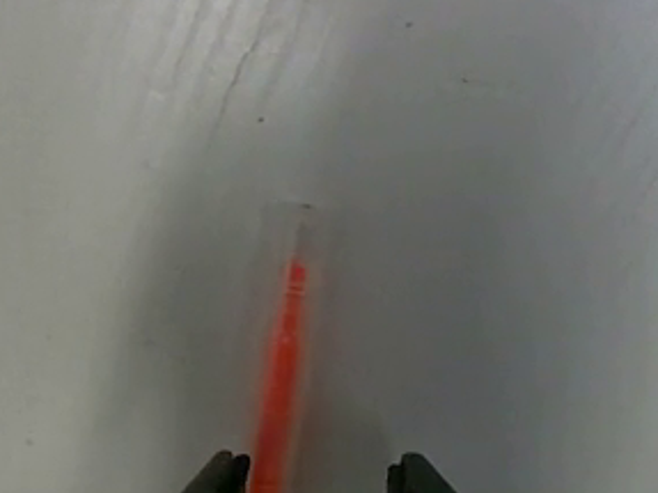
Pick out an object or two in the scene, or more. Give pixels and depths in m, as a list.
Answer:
- pen (280,374): 0.150 m

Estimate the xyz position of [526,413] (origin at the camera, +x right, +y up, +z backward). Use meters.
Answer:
(0.033, -0.028, -0.151)

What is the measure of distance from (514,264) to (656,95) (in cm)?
3.2

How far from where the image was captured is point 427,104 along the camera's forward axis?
0.14m

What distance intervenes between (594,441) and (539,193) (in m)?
0.04

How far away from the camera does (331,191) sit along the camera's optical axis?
5.53 inches

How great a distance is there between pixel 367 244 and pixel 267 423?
3.6cm

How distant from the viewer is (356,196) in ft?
0.46

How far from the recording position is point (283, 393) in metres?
0.15

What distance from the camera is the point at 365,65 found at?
13.5cm

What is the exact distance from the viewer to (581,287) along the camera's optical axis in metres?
0.14

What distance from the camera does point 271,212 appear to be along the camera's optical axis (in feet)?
0.47

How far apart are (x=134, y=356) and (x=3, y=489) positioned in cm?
3.7

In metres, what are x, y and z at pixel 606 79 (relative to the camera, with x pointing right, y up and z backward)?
(0.041, 0.024, -0.135)

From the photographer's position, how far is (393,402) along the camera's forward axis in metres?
0.15
